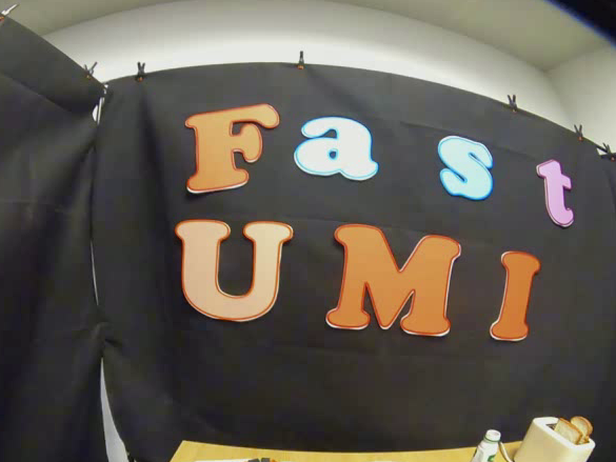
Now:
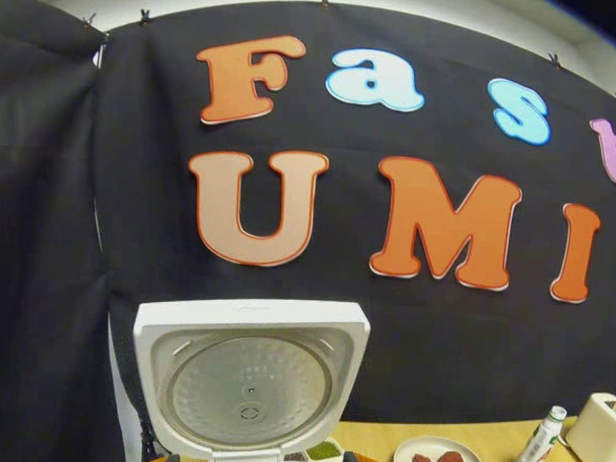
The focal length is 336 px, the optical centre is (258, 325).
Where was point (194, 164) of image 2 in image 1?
[180, 230]
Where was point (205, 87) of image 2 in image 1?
[192, 156]
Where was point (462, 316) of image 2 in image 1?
[409, 359]
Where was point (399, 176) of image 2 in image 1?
[352, 242]
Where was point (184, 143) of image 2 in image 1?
[172, 208]
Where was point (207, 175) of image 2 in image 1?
[191, 240]
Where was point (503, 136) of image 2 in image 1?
[447, 195]
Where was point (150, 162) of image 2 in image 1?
[141, 222]
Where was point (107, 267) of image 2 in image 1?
[102, 317]
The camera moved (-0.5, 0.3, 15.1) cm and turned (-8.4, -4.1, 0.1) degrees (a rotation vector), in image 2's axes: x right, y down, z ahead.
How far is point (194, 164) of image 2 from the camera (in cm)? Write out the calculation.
Match in image 1: (180, 230)
Lens distortion: too large to triangulate
Depth ≈ 73.7 cm
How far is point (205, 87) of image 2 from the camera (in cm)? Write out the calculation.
Match in image 1: (192, 156)
Lens distortion: too large to triangulate
Depth ≈ 64.7 cm
